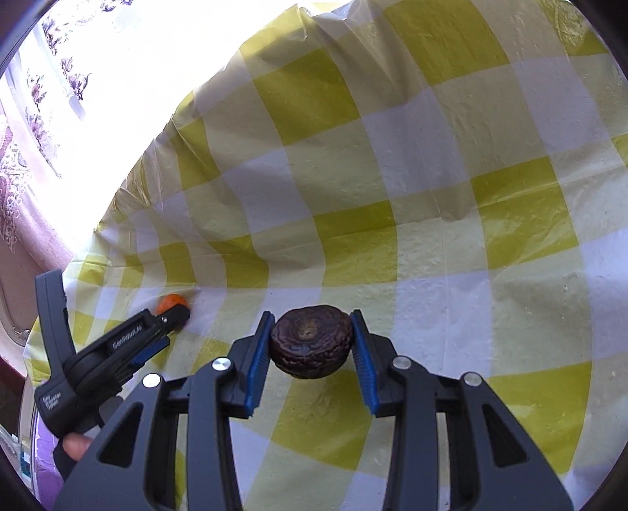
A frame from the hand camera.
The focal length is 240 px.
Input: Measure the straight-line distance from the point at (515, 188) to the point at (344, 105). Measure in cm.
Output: 11.3 centimeters
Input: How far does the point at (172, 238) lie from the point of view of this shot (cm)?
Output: 25.0 centimeters
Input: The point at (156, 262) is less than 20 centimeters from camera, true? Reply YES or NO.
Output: NO
